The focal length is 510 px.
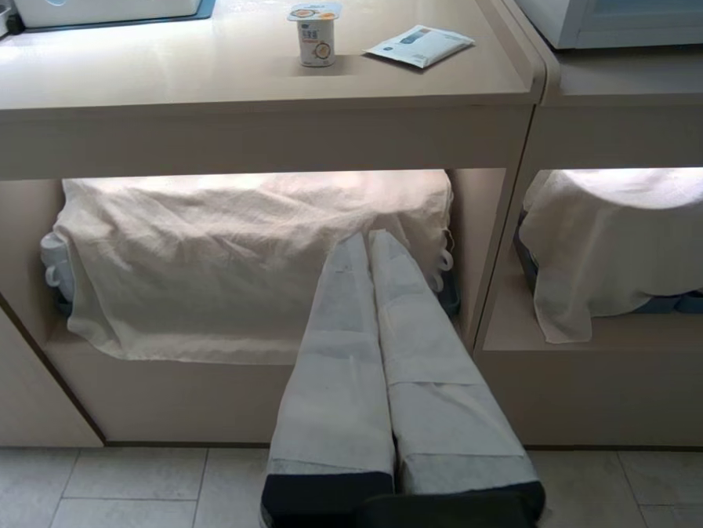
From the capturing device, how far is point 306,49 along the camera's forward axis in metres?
0.649

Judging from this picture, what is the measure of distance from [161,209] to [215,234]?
0.410 feet

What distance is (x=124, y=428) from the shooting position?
1.154 meters

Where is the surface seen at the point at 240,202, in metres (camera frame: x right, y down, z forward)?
(-0.207, -0.113, 0.943)

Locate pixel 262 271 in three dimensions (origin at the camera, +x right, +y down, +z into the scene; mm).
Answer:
(-164, 13, 923)

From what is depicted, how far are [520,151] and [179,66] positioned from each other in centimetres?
46.0

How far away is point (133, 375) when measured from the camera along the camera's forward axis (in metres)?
0.997

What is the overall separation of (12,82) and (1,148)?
0.092m

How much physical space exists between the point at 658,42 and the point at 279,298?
0.676 meters

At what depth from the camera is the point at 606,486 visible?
116.9 cm

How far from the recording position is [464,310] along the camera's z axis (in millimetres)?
934

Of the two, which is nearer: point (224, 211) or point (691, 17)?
point (691, 17)

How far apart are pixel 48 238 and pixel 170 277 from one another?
232 mm

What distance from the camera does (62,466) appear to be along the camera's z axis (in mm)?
1186

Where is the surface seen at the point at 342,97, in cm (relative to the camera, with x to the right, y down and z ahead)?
(-1.2, -19.3, 59.9)

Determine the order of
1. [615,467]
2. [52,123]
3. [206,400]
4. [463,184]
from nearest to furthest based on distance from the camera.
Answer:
[52,123]
[463,184]
[206,400]
[615,467]

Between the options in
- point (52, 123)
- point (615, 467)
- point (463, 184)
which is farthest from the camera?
point (615, 467)

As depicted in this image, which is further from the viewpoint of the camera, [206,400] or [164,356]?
[206,400]

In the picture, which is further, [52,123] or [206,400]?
[206,400]

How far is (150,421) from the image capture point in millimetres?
1131

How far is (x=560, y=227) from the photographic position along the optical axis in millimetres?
951

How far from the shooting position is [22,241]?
0.891 metres

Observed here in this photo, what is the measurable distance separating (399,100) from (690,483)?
1.140 metres
